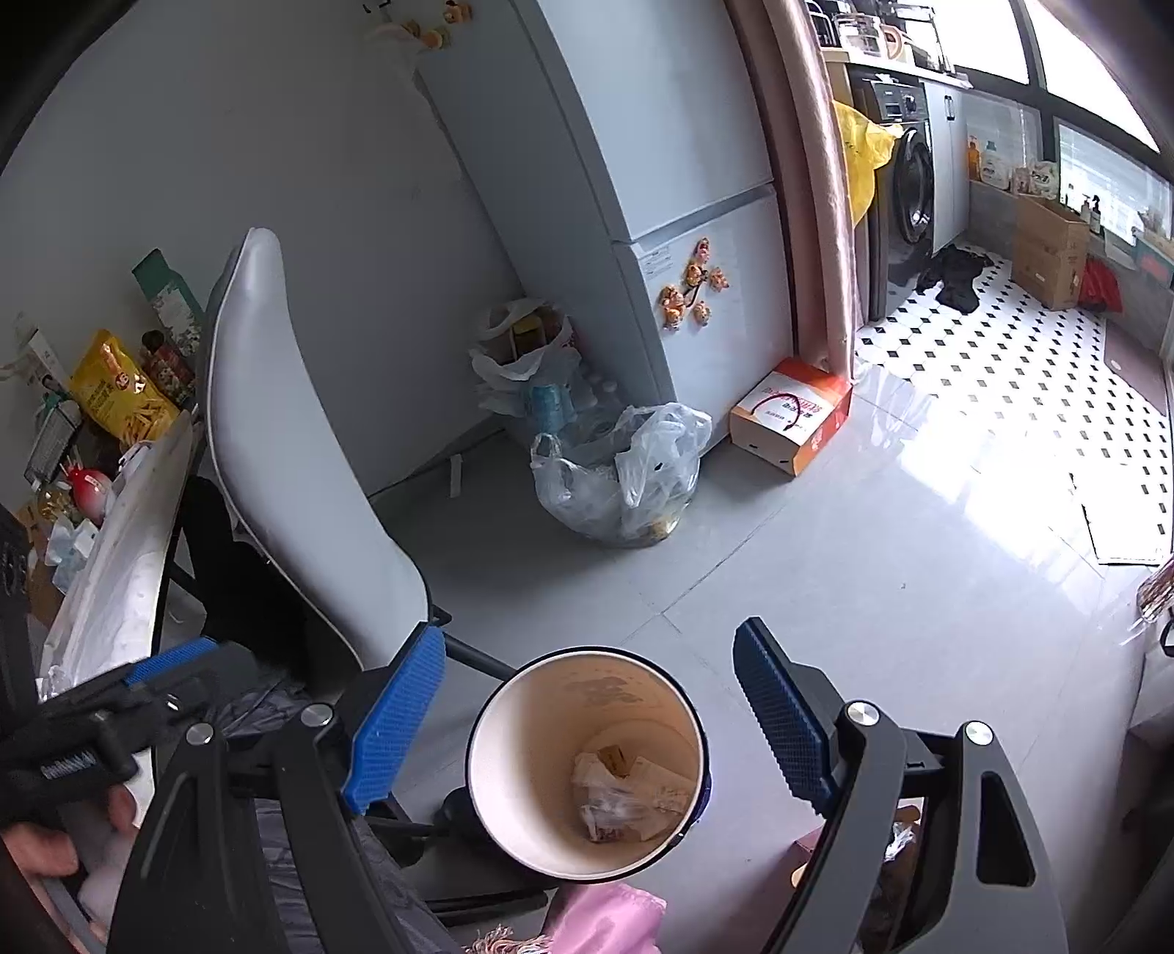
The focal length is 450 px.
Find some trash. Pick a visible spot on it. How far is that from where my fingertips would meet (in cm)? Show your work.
Where the fingertips would meet: at (591, 627), depth ≈ 12.9 cm
Trash: at (625, 488), depth ≈ 85.6 cm
Ahead = object depth − fingertip depth = 85.6 − 12.9 = 72.7 cm
Right of the fingertips ≈ 7.1 cm
Down from the fingertips ≈ -6.4 cm
Total distance = √(ahead² + right² + down²) = √(72.7² + 7.1² + (-6.4)²) = 73.3 cm
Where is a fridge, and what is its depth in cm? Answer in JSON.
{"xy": [605, 127], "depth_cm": 50.6}
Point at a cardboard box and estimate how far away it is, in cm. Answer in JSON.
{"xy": [797, 409], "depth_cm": 94.4}
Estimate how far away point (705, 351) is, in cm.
88.1
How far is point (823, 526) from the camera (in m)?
0.866
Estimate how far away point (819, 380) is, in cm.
98.1
